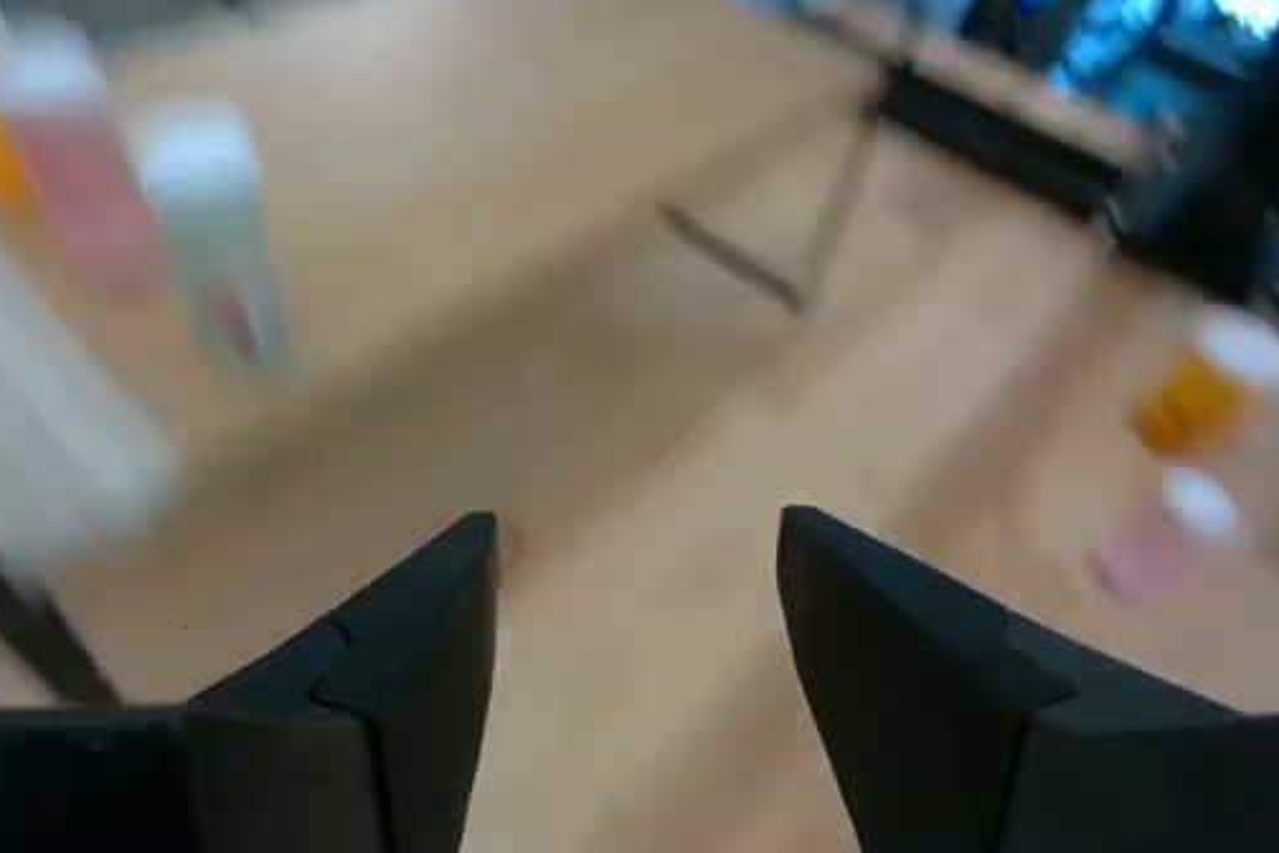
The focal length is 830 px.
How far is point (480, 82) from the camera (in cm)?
33.0
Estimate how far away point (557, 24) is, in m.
0.370
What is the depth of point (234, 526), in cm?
35.3
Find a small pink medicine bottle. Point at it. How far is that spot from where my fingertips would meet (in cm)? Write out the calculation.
Where the fingertips would meet: pixel (637, 548), depth ≈ 11.0 cm
Small pink medicine bottle: pixel (36, 64), depth ≈ 19.5 cm
Ahead = object depth - fingertip depth = 19.5 - 11.0 = 8.5 cm
Right of the fingertips ≈ -13.6 cm
Down from the fingertips ≈ -10.0 cm
Straight-line distance = √(ahead² + right² + down²) = √(8.5² + (-13.6)² + (-10.0)²) = 18.9 cm
